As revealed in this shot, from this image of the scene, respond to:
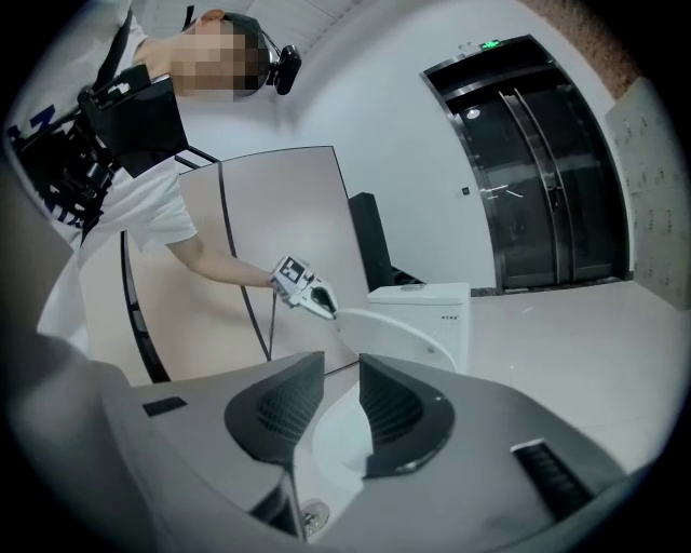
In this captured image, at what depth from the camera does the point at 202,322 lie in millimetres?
882

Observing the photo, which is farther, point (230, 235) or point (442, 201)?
point (442, 201)

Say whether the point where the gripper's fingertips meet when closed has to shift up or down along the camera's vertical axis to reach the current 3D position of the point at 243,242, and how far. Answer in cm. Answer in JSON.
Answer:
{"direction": "up", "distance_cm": 25.4}

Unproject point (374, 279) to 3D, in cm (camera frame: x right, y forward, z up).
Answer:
(25.0, 118.9, -4.5)

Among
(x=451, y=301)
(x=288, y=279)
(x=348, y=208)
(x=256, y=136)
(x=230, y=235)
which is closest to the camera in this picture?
(x=288, y=279)

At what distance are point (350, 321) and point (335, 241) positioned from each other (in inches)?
33.98

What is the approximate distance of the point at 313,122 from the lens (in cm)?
281.6

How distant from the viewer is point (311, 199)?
3.609 feet

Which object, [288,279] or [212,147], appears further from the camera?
[212,147]

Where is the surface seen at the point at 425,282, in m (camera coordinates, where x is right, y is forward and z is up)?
(1.269, 2.251, -0.139)

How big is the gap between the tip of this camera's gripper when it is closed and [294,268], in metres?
0.286

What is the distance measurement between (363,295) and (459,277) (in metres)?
1.556

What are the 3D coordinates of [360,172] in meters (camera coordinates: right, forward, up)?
(0.336, 2.507, 1.718)

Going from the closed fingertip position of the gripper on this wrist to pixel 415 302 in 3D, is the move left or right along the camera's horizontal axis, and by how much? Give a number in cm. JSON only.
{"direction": "right", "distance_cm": 23.9}

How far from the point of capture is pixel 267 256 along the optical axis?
102.0cm

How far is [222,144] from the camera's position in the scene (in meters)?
2.300

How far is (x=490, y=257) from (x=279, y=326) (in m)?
2.364

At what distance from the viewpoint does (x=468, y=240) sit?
170.9 cm

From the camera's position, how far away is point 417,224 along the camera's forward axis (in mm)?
2129

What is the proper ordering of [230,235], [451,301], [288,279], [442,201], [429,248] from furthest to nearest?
[429,248] → [442,201] → [230,235] → [451,301] → [288,279]

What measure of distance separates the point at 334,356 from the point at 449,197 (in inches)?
87.62

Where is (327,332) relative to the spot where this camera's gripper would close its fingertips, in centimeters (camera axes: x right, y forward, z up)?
(-8.7, 105.8, -38.5)

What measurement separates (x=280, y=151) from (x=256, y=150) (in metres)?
2.692

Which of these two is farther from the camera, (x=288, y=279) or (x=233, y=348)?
(x=233, y=348)

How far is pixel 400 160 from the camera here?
78.95 inches

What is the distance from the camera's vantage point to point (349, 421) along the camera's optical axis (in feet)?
1.329

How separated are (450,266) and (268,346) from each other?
2269mm
